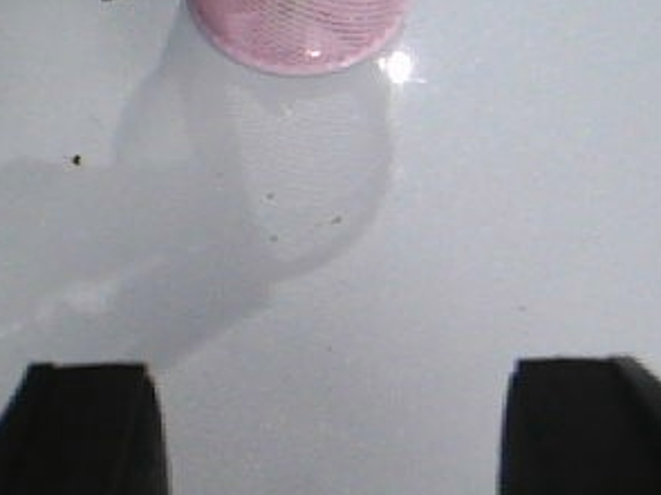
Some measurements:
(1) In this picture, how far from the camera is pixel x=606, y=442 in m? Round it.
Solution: 0.10
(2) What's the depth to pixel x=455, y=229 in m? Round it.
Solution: 0.36
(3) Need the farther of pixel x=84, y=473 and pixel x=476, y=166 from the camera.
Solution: pixel x=476, y=166
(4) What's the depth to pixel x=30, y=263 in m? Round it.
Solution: 0.35
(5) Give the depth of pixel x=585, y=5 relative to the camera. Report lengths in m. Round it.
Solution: 0.40
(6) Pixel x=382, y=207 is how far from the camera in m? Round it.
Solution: 0.36
